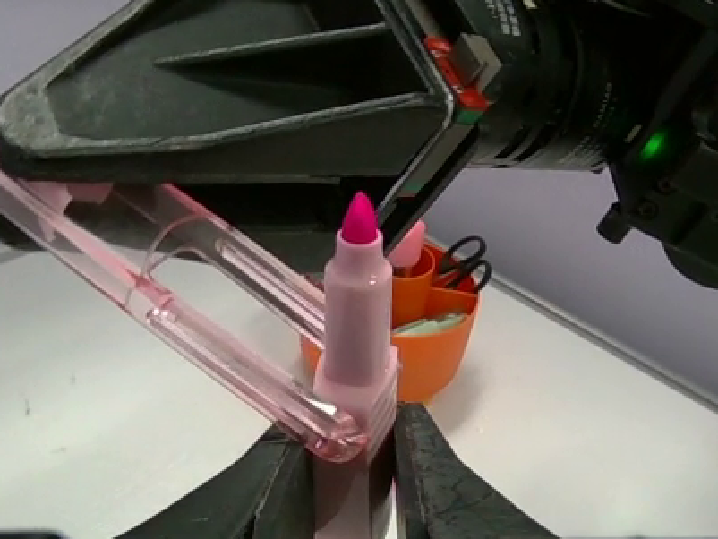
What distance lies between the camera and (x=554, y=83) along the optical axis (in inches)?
8.24

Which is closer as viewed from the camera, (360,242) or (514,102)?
(360,242)

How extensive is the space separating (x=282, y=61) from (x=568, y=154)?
4.69 inches

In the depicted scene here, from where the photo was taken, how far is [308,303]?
0.417 ft

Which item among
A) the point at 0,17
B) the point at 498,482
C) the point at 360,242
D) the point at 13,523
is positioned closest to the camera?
the point at 360,242

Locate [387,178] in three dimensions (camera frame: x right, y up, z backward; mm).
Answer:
(7, 21, -165)

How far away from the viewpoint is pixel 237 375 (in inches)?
4.55

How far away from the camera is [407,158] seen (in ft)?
0.515

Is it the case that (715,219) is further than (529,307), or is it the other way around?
(529,307)

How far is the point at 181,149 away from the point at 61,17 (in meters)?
0.643

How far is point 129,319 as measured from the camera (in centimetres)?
64.4

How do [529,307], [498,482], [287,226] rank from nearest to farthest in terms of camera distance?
[287,226] → [498,482] → [529,307]

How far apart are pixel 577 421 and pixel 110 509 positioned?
392 mm

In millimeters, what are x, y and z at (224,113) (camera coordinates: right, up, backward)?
(-25, 29, -137)

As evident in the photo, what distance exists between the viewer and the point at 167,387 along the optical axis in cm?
57.8

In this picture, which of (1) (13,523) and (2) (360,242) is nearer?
(2) (360,242)

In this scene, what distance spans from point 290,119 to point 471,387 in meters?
0.524

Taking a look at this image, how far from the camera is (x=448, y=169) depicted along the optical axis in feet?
0.564

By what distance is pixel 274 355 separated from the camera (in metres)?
0.628

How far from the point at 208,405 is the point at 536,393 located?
294mm

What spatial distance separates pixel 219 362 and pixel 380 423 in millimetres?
29

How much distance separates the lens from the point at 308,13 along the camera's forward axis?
17.2cm

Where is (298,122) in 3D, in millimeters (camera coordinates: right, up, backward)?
(-11, 28, -137)
